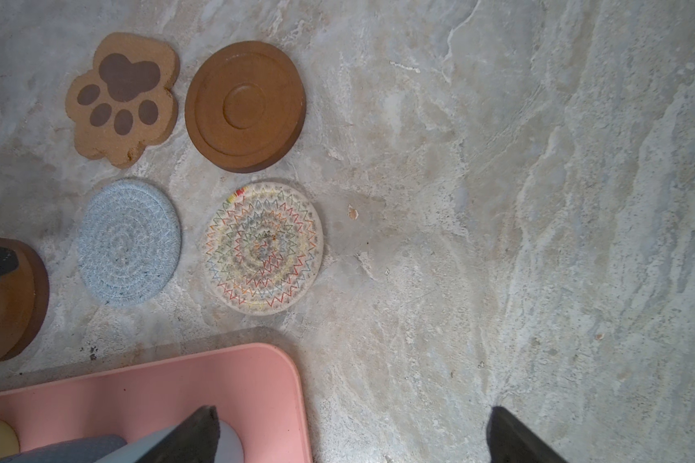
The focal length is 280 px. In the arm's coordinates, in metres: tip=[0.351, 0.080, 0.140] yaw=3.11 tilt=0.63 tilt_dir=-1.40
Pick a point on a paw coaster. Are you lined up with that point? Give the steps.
Paw coaster: pixel (120, 105)
Going straight down, the gripper lands at: (367, 358)
Error right in the picture ≈ -0.231 m
Error up in the picture ≈ 0.220 m
Picture right, in the arm's axes = (cos(yaw), sin(yaw)) = (cos(3.11), sin(3.11)) = (-1.000, 0.032)
Picture up, in the arm's axes = (-sin(yaw), cos(yaw)) = (-0.032, -1.000)
Move = error right * picture right + error up * picture up = -0.231 * (-1.000, 0.032) + 0.220 * (-0.032, -1.000) = (0.224, -0.227) m
Goal = tip + move = (0.351, 0.080) + (0.224, -0.227) = (0.575, -0.147) m
Length of the move = sqrt(0.224^2 + (-0.227)^2) = 0.319 m
Lined up (within 0.02 m)? 0.319 >= 0.02, so no
